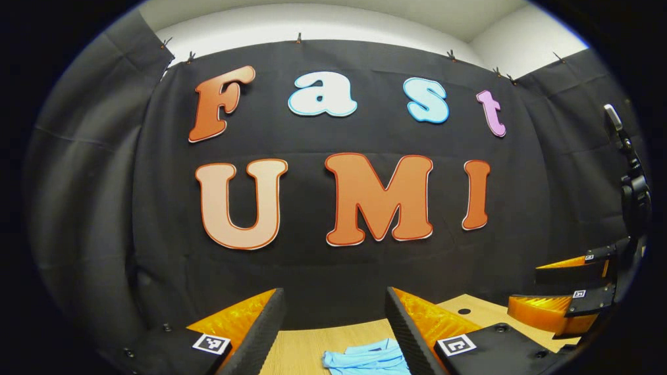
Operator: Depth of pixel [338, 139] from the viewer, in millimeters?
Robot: I'd estimate 665 mm.
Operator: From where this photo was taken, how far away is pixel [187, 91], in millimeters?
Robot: Close to 699 mm.
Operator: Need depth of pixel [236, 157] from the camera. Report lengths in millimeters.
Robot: 649 mm from the camera.
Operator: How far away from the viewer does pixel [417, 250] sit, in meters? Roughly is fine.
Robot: That's 0.66 m.
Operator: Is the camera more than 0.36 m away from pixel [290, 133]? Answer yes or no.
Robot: yes
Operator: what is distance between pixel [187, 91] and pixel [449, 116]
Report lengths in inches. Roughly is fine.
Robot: It's about 46 in.
